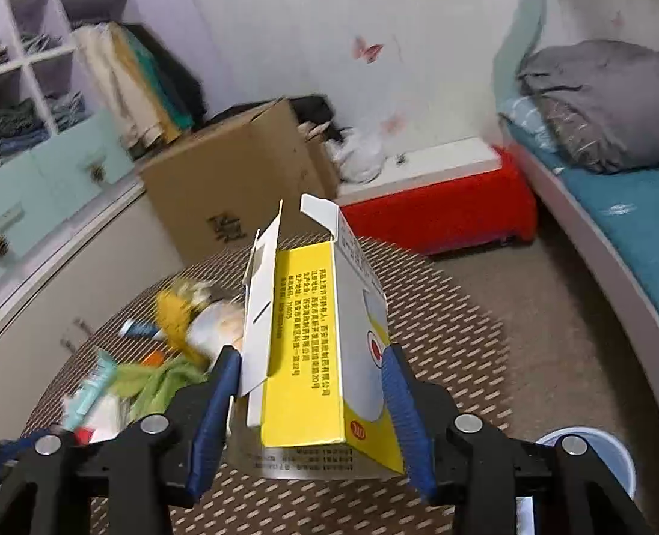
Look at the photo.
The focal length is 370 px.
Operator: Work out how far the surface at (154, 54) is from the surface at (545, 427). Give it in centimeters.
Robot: Best guess: 183 cm.
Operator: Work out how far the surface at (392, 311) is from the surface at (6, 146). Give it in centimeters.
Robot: Best guess: 103 cm.
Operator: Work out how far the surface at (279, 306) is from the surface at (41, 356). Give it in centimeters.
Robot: Best guess: 84 cm.
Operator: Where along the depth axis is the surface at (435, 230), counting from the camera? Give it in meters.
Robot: That's 1.40 m.
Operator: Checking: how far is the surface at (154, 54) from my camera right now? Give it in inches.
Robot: About 46 in.
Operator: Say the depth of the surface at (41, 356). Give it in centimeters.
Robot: Looks like 64 cm.
